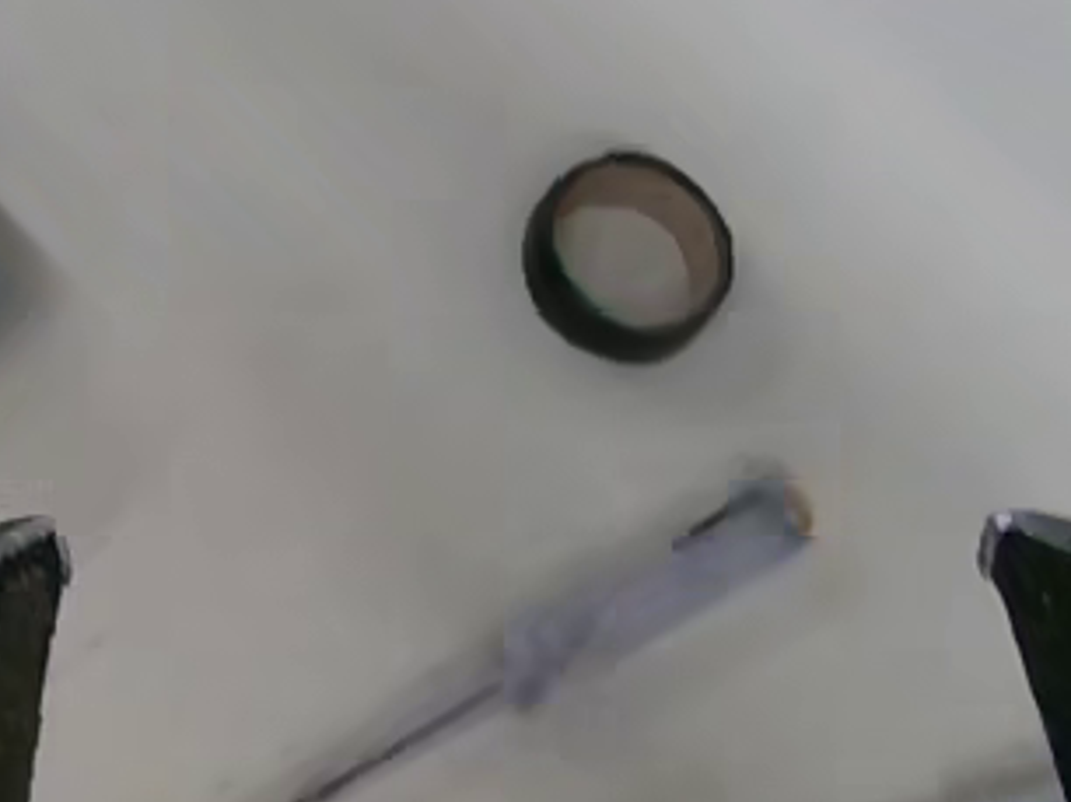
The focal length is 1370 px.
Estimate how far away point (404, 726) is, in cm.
23.1
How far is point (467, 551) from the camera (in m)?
0.245
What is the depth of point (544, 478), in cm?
25.3
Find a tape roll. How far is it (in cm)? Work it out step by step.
Location: (621, 320)
Edges: (551, 192), (701, 324)
Size in the image = sqrt((701 - 551)^2 + (324 - 192)^2) = 200 px
Actual size: about 3.9 cm
Depth = focal length * actual size / size in the image = 1370 * 3.9 / 200 = 26.7 cm
